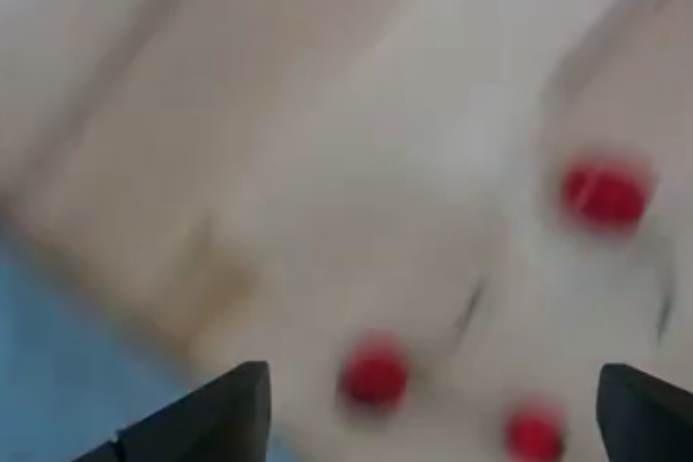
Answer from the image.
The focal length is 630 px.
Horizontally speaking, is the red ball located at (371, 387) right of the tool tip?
no

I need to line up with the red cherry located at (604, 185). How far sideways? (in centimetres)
5.3 right

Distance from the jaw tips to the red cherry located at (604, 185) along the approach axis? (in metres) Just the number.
0.079

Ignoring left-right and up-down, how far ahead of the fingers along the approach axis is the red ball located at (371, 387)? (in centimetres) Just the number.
6.8

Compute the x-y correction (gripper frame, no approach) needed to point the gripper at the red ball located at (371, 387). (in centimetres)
1.3 left, 3.8 down

